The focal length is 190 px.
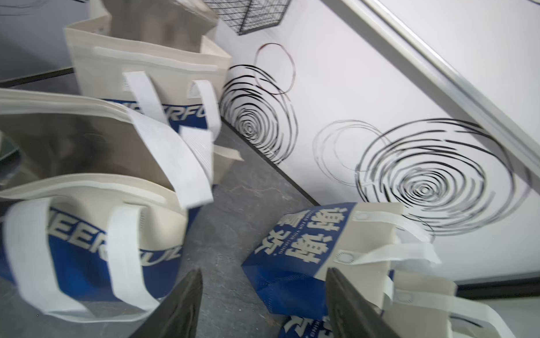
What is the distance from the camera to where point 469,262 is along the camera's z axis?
54.6 centimetres

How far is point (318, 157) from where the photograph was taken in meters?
0.588

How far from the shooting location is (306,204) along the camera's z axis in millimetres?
611

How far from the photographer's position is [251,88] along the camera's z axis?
1.850 feet

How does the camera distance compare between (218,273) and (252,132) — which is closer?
(218,273)

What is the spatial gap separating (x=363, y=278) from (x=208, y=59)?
0.353 metres

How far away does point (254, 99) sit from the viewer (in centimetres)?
58.0

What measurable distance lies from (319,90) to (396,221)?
32.3cm

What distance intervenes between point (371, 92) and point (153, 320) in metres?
0.503

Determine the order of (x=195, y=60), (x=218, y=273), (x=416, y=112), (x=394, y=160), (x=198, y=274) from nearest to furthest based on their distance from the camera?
(x=198, y=274), (x=195, y=60), (x=218, y=273), (x=416, y=112), (x=394, y=160)

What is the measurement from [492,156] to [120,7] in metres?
0.707

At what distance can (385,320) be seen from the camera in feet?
0.976

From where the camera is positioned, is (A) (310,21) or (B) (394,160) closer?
(A) (310,21)

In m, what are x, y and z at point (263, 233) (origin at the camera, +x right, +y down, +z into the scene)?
(-0.017, 0.151, 0.490)

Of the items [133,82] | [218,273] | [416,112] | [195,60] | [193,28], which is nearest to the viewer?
[133,82]

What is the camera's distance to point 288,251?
344mm

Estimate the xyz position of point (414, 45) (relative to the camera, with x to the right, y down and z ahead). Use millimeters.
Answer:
(244, -195, 333)

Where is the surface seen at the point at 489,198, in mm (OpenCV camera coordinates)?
(488, 60, 446)

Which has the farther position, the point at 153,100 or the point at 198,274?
the point at 153,100

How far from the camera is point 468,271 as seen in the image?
560 millimetres

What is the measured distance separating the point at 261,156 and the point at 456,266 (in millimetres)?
635

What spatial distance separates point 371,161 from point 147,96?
20.29 inches

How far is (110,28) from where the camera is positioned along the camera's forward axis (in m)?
0.239
